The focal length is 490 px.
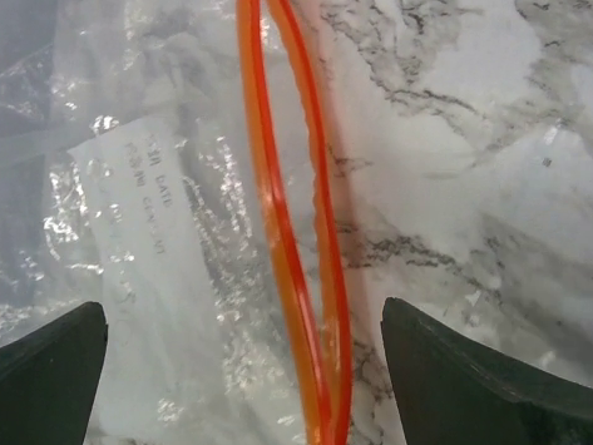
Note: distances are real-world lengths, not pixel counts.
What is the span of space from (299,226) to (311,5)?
3.87 inches

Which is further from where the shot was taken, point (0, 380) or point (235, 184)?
point (235, 184)

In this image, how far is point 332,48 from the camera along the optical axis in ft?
0.696

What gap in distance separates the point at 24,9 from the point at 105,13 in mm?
199

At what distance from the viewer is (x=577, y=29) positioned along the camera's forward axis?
0.143 metres

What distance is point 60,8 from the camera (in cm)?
49.1

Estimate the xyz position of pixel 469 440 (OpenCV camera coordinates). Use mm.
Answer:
(30, 38, 86)

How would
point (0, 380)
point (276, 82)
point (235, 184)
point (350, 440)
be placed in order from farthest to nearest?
point (235, 184)
point (276, 82)
point (350, 440)
point (0, 380)

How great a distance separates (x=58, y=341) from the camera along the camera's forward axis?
0.106 m

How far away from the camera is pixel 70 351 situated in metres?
0.113

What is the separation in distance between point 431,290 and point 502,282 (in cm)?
2.6

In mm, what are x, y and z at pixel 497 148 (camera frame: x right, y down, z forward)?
(63, -23, 161)

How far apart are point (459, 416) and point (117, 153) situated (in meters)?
0.162

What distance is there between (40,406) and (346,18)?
0.589 ft

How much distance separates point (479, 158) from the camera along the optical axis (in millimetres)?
166

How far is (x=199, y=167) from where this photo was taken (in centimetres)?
29.7

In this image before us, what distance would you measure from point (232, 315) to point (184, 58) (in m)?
0.161

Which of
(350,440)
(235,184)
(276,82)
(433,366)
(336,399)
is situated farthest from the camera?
(235,184)

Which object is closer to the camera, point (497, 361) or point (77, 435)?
point (497, 361)

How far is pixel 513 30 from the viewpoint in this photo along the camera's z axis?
6.14 inches

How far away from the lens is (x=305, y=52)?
211 millimetres

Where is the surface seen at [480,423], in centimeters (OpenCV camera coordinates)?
(3.0, 3.3, 8.2)

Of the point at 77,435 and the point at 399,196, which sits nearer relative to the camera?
the point at 77,435
